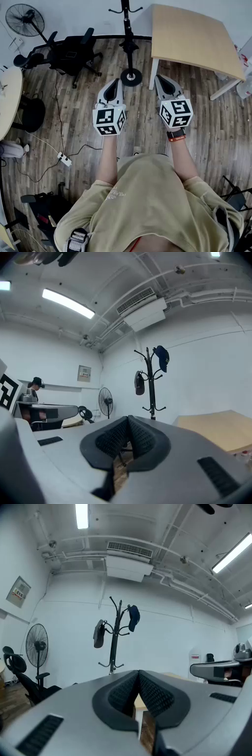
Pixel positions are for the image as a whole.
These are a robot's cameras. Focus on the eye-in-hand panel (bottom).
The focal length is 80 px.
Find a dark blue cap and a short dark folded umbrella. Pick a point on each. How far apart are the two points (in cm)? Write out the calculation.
Dark blue cap: pixel (133, 618), depth ~ 83.1 cm
Short dark folded umbrella: pixel (99, 634), depth ~ 88.2 cm
Gap across the image ~ 44.8 cm
Depth gap = 88.2 - 83.1 = 5.1 cm
Total distance = sqrt(gap across the image**2 + depth gap**2) = sqrt(44.8**2 + 5.1**2) = 45.1 cm
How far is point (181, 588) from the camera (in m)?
1.952
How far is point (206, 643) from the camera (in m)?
2.326
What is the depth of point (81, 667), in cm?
135.4
